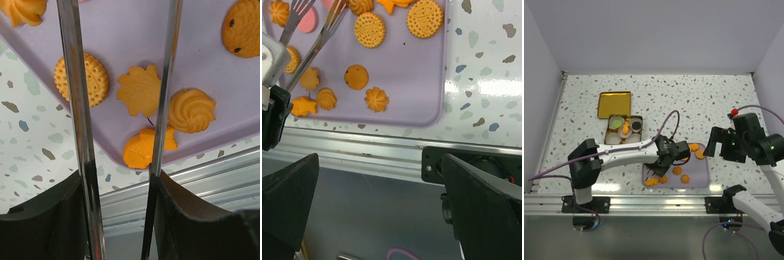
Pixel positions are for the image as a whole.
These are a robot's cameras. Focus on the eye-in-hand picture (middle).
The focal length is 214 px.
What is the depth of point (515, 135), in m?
0.318
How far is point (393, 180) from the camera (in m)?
0.425
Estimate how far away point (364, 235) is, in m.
0.520
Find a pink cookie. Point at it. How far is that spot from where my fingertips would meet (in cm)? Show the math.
Where the fingertips would meet: pixel (379, 159), depth: about 14.9 cm
Pink cookie: pixel (307, 21), depth: about 34.4 cm
Ahead = object depth - fingertip depth = 34.4 - 14.9 = 19.5 cm
Right of the fingertips: about -11.9 cm
Down from the fingertips: about -20.0 cm
Total distance = sqrt(ahead^2 + right^2 + down^2) = sqrt(19.5^2 + (-11.9)^2 + (-20.0)^2) = 30.4 cm
